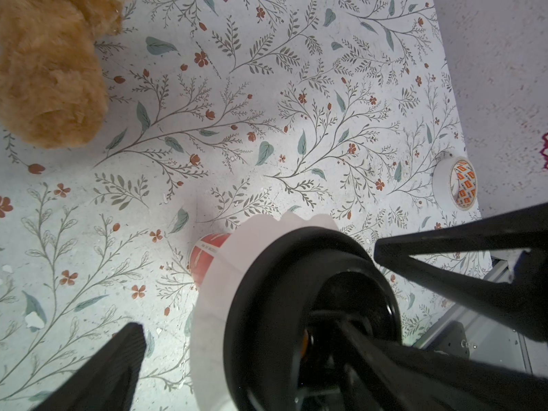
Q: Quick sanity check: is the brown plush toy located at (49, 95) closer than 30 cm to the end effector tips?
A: Yes
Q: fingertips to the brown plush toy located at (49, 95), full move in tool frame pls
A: 12.7 cm to the left / 8.0 cm up / 10.4 cm forward
